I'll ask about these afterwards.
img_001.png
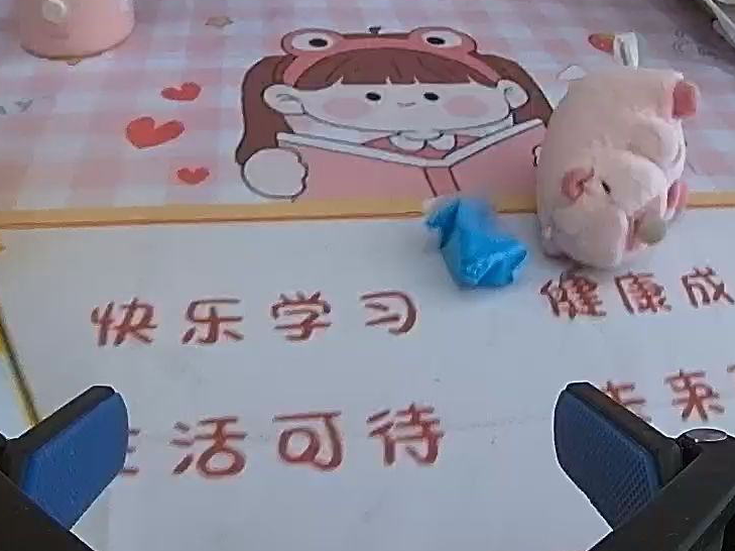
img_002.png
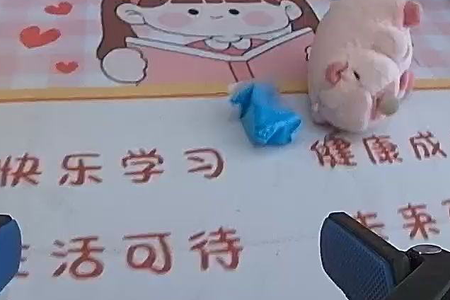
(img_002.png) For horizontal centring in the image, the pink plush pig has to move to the left.
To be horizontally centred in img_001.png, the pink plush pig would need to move left.
